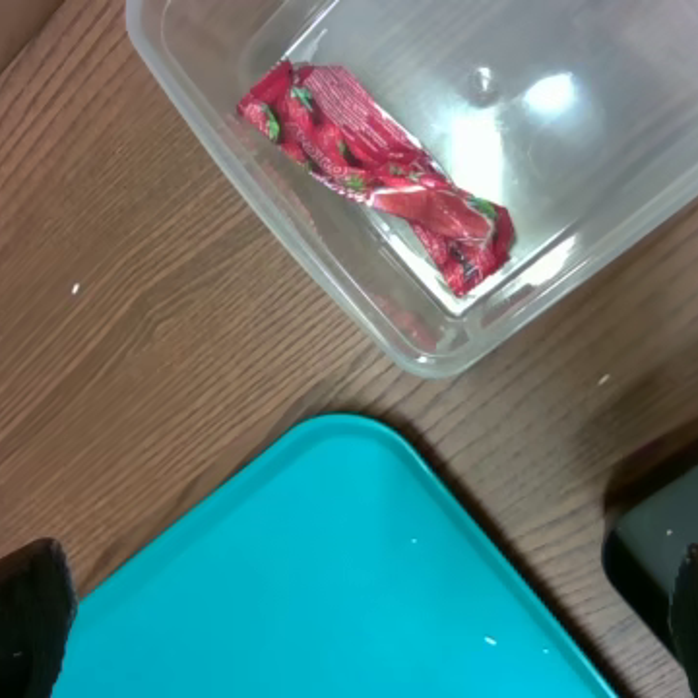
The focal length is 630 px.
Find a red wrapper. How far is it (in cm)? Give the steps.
Pixel: (375, 175)
Opposite edges: (267, 71), (502, 264)
Span in pixels = √((502 − 267)² + (264 − 71)²) = 304 px
True span ≈ 13.4 cm
Distance = focal length × true span / span in pixels = 630 × 13.4 / 304 = 27.8 cm
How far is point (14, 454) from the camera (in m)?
0.395
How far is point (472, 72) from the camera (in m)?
0.299
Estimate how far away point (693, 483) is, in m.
0.302
